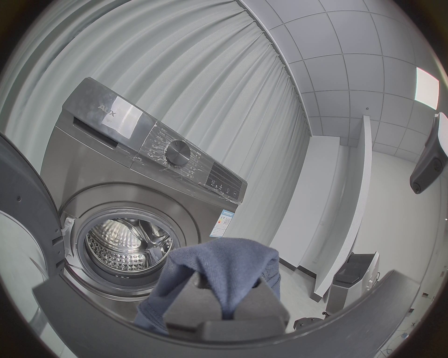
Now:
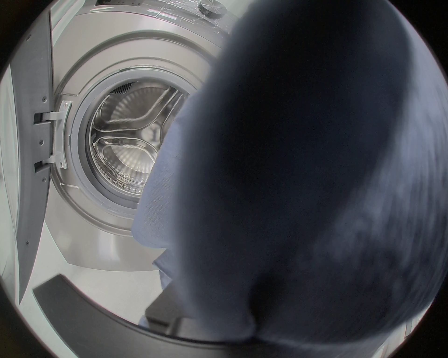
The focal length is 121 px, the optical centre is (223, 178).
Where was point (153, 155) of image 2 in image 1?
[131, 229]
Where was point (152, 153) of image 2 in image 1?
[130, 228]
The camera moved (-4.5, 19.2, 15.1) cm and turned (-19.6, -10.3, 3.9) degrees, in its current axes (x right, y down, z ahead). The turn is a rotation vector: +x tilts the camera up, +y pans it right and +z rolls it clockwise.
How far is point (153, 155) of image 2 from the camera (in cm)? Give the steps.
In image 1: (131, 229)
Lens distortion: too large to triangulate
Estimated depth ≈ 47.1 cm
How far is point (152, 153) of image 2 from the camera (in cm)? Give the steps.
In image 1: (130, 228)
Lens distortion: too large to triangulate
Estimated depth ≈ 46.5 cm
